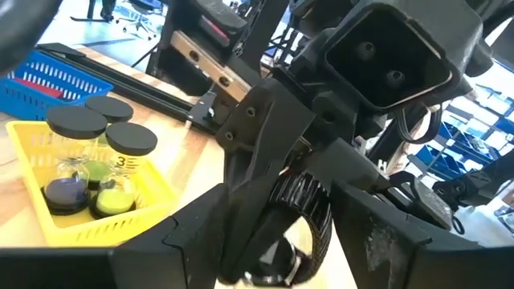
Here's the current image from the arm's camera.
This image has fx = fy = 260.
Q1. How far left or right of the fingertips is the yellow tray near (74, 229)? (in cm) Answer in JSON. Use signs: + is right.
A1. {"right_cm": -15.2}

Q2. How far must the jaws travel forward to reach the level of the black round cap near (75, 123)? (in cm) Answer in JSON.
A2. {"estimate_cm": 12.1}

Q3. As the gripper's camera sees it, which way, up or down, to aim at the yellow tray? Answer in JSON.
A3. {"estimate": "down"}

